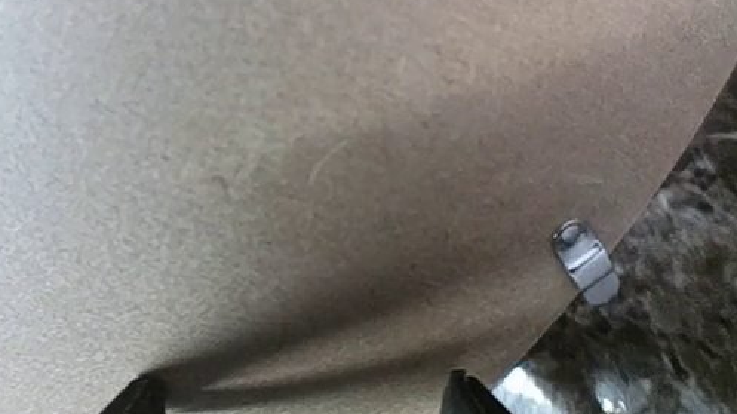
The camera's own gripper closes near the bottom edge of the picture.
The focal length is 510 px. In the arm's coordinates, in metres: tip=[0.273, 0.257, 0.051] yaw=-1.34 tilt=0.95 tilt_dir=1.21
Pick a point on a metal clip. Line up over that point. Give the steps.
Metal clip: pixel (586, 258)
Spot straight below the gripper: (309, 403)
Error right in the picture ≈ 0.042 m
Error up in the picture ≈ 0.030 m
Picture right, in the arm's axes = (cos(yaw), sin(yaw)) = (cos(-1.34), sin(-1.34)) = (0.229, -0.973)
Picture up, in the arm's axes = (-sin(yaw), cos(yaw)) = (0.973, 0.229)
Move = error right × picture right + error up × picture up = 0.042 × (0.229, -0.973) + 0.030 × (0.973, 0.229) = (0.039, -0.034) m
Target = tip + move = (0.273, 0.257) + (0.039, -0.034) = (0.312, 0.223) m
Distance to move = √(0.039² + (-0.034)²) = 0.052 m
Lined up already (within 0.02 m)? 0.052 ≥ 0.02, so no
